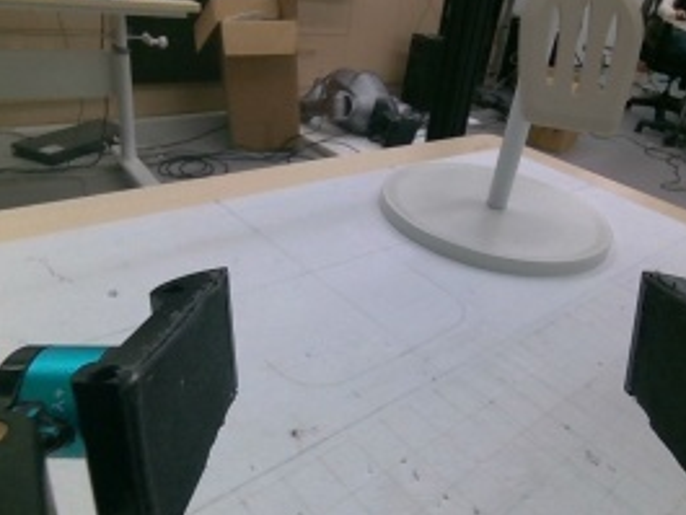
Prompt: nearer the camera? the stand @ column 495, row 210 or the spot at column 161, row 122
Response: stand @ column 495, row 210

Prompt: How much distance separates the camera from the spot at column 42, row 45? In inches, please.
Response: 81.3

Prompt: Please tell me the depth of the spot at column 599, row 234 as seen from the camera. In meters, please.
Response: 0.479

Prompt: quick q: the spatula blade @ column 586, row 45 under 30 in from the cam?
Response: yes

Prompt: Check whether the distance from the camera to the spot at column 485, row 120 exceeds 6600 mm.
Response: no

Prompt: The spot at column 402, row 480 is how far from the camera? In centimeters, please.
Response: 24.6

